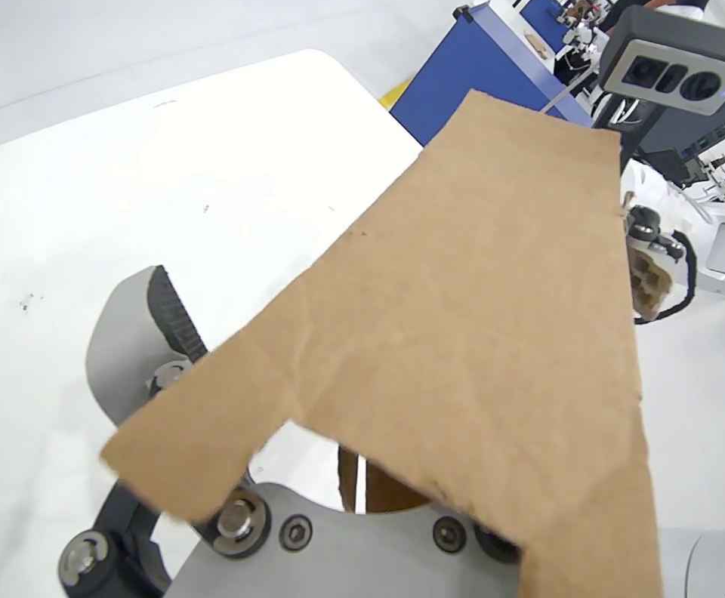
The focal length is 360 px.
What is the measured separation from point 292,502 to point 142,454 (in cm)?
2.7

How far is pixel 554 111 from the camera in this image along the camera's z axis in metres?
0.86

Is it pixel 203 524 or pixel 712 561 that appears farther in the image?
pixel 712 561

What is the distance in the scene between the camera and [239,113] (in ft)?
1.50

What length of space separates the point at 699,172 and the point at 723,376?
2.29 m

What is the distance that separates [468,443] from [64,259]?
0.35m

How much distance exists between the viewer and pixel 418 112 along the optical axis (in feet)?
3.37

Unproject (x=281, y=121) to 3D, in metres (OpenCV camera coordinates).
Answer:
(-0.113, -0.247, 0.491)

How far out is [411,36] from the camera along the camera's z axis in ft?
8.54

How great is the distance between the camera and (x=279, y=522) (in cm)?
6.3

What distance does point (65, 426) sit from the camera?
0.25m

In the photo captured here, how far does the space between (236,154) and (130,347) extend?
1.315 ft

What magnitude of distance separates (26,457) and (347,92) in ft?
2.07

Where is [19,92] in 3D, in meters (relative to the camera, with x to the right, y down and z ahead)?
(-1.025, -0.611, 0.992)

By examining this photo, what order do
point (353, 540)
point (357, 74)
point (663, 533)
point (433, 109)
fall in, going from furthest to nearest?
point (357, 74), point (433, 109), point (663, 533), point (353, 540)

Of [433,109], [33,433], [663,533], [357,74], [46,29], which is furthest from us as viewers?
[357,74]

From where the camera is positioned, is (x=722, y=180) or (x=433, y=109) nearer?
(x=433, y=109)

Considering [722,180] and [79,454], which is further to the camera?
[722,180]

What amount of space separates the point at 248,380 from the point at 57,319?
0.29 m

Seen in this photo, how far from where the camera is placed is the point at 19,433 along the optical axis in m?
0.24

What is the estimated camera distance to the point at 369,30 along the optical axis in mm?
2290

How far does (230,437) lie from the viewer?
2.50 inches

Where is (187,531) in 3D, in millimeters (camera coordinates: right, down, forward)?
(-128, 170, 266)
